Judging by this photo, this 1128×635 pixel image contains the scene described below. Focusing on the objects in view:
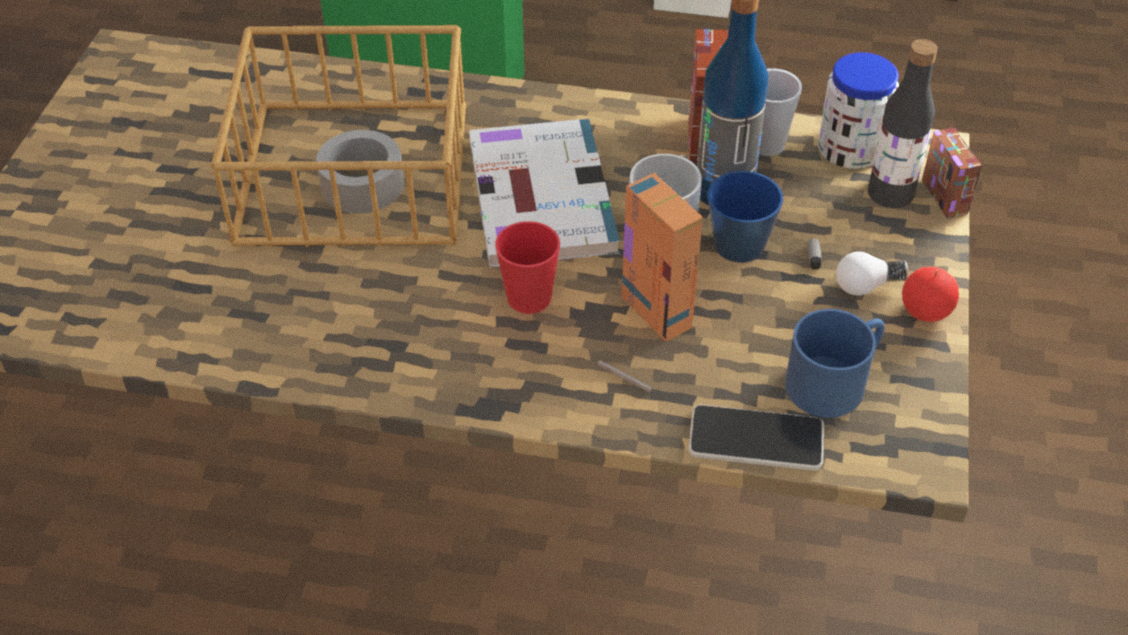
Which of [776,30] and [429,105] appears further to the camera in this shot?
[776,30]

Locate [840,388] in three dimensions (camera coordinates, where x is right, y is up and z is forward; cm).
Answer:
(30.2, -7.8, 152.7)

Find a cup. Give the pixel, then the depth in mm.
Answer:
[778, 110], 1794 mm

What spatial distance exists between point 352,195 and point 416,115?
207mm

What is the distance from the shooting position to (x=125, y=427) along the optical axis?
100.65 inches

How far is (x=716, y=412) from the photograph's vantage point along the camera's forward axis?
5.113 ft

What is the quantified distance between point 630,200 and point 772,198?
9.29 inches

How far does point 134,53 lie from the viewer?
6.609ft

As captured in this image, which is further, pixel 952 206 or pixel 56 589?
pixel 56 589

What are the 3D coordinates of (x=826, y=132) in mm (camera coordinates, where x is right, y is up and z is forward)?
(342, 241, 1825)

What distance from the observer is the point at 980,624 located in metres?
2.280

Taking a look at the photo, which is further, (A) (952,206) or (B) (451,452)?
(B) (451,452)

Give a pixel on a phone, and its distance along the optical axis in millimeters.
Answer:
(756, 437), 1535 millimeters

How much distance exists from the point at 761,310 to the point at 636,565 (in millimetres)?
813

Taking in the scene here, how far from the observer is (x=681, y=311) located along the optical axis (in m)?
1.617

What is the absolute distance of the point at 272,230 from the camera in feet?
5.800

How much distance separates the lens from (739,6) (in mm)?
1592

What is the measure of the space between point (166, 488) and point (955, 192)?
1.463m

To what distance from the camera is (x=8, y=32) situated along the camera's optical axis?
11.036ft
